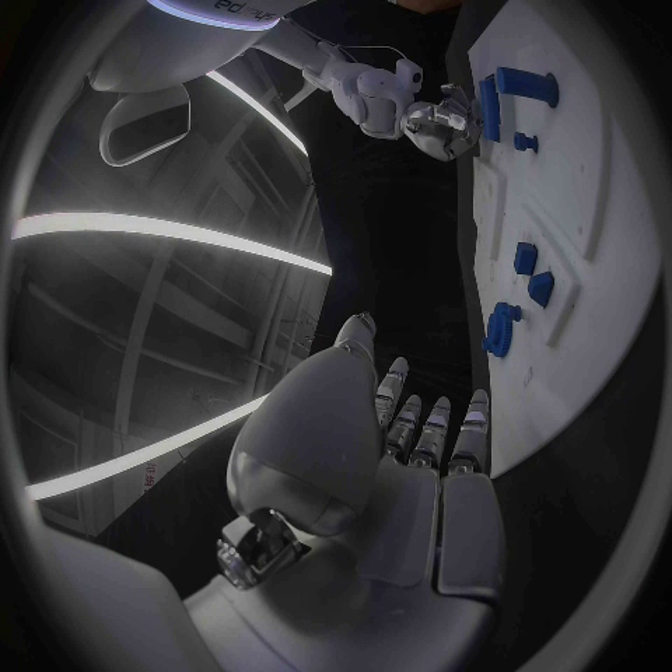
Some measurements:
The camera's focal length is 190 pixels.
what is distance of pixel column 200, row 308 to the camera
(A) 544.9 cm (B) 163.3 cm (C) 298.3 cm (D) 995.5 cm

B

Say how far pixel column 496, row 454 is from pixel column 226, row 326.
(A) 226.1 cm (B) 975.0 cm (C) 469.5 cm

A

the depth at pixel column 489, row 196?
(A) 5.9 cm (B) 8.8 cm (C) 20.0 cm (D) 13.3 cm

C

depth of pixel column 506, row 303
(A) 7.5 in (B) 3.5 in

A

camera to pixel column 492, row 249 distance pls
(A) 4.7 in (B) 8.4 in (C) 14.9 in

B

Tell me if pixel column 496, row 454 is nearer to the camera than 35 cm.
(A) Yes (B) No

A

